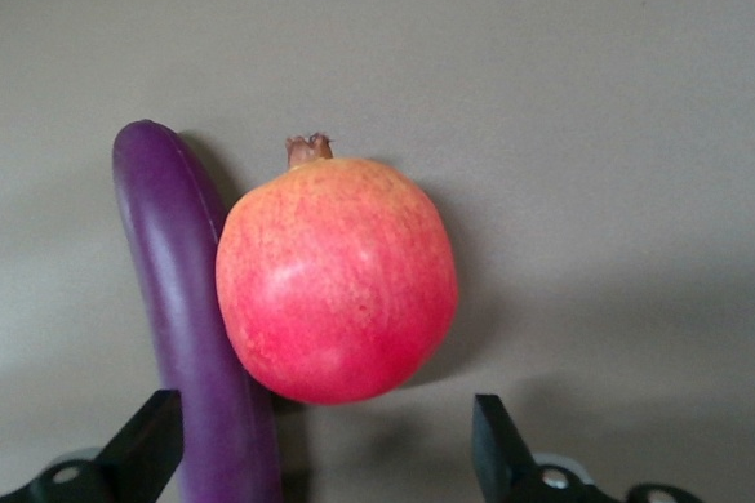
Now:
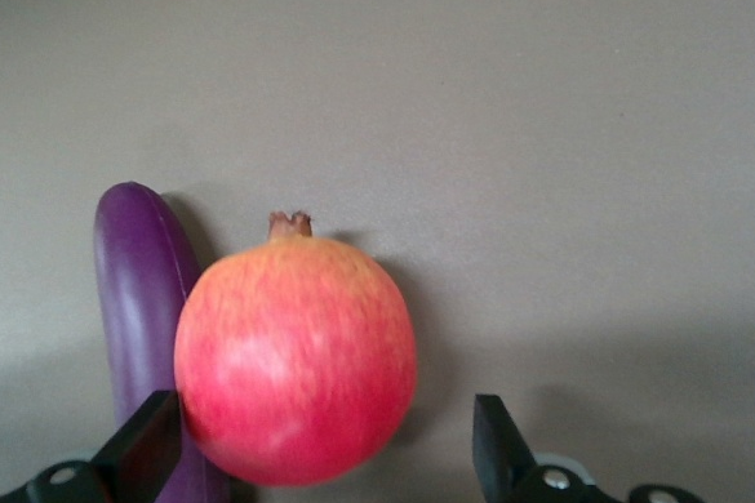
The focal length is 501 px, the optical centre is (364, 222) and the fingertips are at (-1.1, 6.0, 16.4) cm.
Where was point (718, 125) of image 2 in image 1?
[745, 4]
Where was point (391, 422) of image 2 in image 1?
[445, 331]
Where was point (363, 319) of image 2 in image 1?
[408, 233]
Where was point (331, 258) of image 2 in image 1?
[365, 176]
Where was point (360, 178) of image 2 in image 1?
[377, 97]
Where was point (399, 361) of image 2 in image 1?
[445, 271]
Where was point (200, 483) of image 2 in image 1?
[247, 415]
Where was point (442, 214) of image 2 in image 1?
[463, 125]
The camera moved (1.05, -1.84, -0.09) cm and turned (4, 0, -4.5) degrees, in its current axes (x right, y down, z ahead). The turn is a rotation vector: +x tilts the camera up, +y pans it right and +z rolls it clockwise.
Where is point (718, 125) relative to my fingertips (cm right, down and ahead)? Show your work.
Match in image 1: (745, 4)
Lens distortion: small
Without the rotation = (745, 4) rotated by (-4, 0, 4.5) degrees = (750, 74)
Shift in y = 74 − 125 = -51 px
Pixels from centre = 74 − 222 = -148 px
Depth = (focal length × move down − pixels from centre × move ahead) / shift = (501 × (-1.84) − (-148) × (-0.09)) / (-51) = (-921.84 − 13.32) / (-51) = -935.16 / (-51) = 18.3 cm
Right of the camera ≈ 13.1 cm
Down from the camera ≈ -3.6 cm
From the fingertips = (right, down, depth) − fingertips = (13.1, -3.6, 18.3) − (-1.1, 6.0, 16.4) = (14.2, -9.6, 1.9) cm
Between the fingers? no
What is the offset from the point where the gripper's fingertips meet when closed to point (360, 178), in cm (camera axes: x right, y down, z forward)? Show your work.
Match in image 1: (377, 97)
Lens distortion: small
Without the rotation = (377, 97) rotated by (-4, 0, 4.5) degrees = (385, 135)
Shift in y = 135 − 178 = -43 px
Pixels from centre = 135 − 222 = -87 px
Depth = (focal length × move down − pixels from centre × move ahead) / shift = (501 × (-1.84) − (-87) × (-0.09)) / (-43) = (-921.84 − 7.83) / (-43) = -929.67 / (-43) = 21.6 cm
Right of the camera = (x − centre x) × depth / focal length = (360 − 364) × 21.6 / 501 = -0.2 cm
Down from the camera = (y − centre y) × depth / focal length = (178 − 222) × 21.6 / 501 = -1.9 cm
From the fingertips = (right, down, depth) − fingertips = (-0.2, -1.9, 21.6) − (-1.1, 6.0, 16.4) = (0.9, -7.9, 5.2) cm
Between the fingers? no
